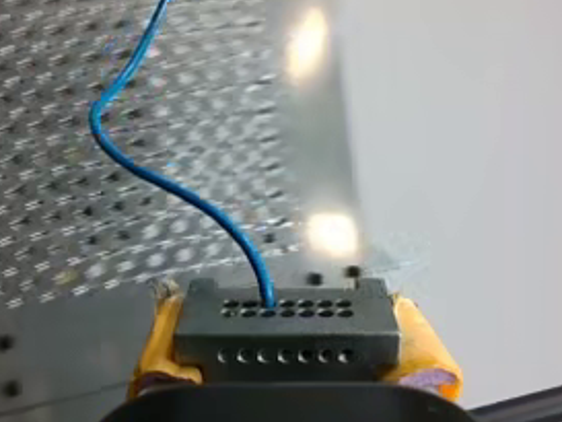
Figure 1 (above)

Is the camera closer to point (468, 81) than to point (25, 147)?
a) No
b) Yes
a
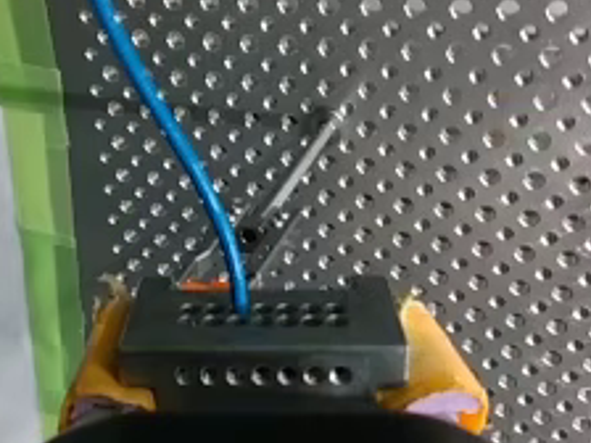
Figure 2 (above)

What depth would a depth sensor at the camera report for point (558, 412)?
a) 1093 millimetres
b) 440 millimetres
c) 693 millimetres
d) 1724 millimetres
b
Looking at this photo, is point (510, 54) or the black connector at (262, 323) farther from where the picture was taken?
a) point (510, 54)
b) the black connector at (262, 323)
a
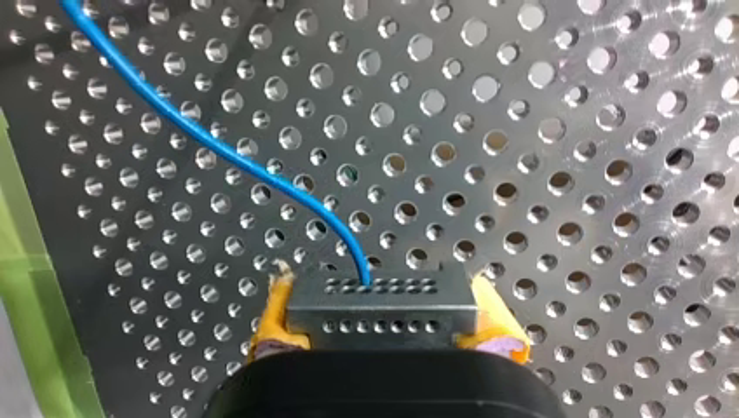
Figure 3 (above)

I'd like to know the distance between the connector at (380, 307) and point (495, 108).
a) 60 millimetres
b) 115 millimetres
b
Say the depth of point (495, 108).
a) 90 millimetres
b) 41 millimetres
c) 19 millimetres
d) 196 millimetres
d
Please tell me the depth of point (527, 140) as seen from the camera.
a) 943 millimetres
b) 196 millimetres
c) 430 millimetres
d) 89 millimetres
b
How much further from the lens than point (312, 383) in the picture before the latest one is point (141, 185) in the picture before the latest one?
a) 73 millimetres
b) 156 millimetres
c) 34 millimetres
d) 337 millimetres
d
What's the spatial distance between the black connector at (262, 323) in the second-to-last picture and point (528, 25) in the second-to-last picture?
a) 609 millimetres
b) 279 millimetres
b
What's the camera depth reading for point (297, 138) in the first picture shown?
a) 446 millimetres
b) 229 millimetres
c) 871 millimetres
a
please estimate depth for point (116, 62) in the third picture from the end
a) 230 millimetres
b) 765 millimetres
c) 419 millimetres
c
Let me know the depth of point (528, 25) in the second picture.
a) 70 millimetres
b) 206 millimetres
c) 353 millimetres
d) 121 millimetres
c
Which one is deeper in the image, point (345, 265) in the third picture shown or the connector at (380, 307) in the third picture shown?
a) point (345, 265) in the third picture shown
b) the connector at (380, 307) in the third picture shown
a
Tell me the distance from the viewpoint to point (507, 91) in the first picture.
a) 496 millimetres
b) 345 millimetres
a
